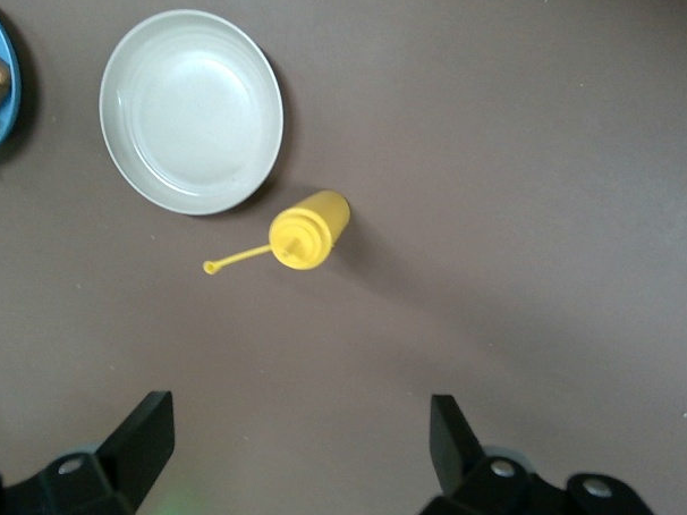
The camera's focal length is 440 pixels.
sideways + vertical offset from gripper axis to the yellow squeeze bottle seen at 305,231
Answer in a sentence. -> To center the yellow squeeze bottle seen at 305,231 on the tool axis, the gripper moves 9 millimetres to the left and 51 millimetres up.
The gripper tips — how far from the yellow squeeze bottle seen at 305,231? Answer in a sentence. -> Measured at the fingertips, my distance to the yellow squeeze bottle seen at 305,231 is 168 millimetres.
